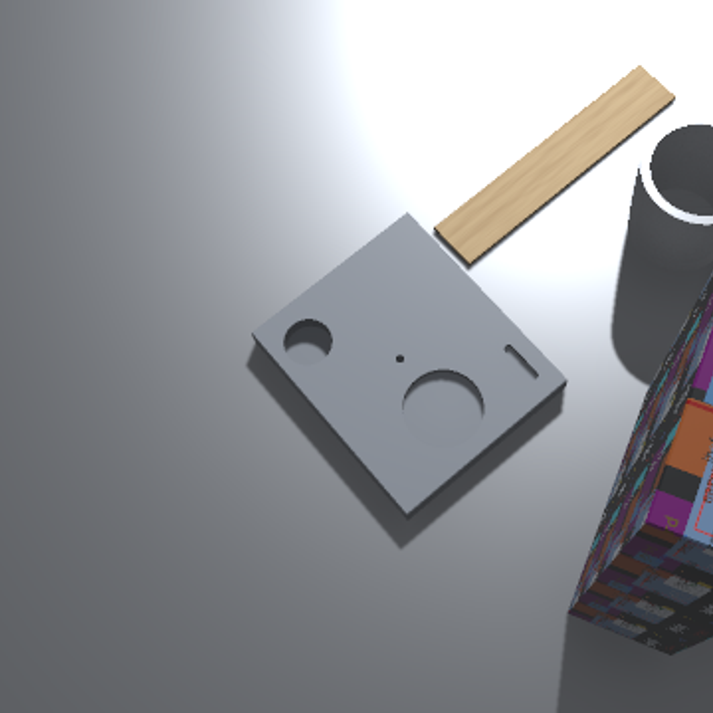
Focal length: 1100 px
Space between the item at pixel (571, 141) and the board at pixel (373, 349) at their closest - 0.8 centimetres
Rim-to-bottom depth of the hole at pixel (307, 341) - 1.0 centimetres
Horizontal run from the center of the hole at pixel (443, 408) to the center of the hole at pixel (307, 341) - 7.8 centimetres
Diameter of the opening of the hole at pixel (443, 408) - 4.1 centimetres
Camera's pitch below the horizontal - 70 degrees
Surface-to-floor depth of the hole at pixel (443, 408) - 0.4 centimetres
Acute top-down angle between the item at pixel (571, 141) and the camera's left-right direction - 40 degrees
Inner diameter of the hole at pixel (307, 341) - 2.5 centimetres
